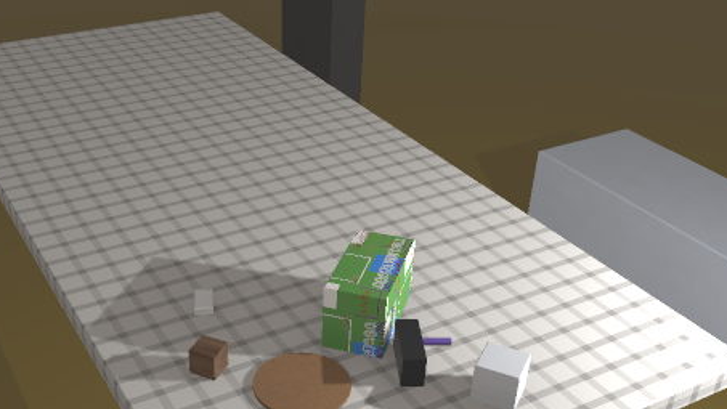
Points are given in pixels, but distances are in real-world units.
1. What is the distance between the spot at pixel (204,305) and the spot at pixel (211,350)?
Approximately 4 inches
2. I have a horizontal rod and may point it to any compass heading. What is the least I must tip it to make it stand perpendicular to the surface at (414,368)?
Approximately 2 degrees
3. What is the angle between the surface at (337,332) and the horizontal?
Approximately 90 degrees
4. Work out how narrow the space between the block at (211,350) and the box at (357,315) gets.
Approximately 4 inches
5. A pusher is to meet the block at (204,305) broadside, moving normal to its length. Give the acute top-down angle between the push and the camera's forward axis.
Approximately 81 degrees
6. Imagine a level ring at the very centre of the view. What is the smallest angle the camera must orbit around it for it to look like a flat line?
Approximately 28 degrees
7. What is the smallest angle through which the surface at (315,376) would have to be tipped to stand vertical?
Approximately 90 degrees
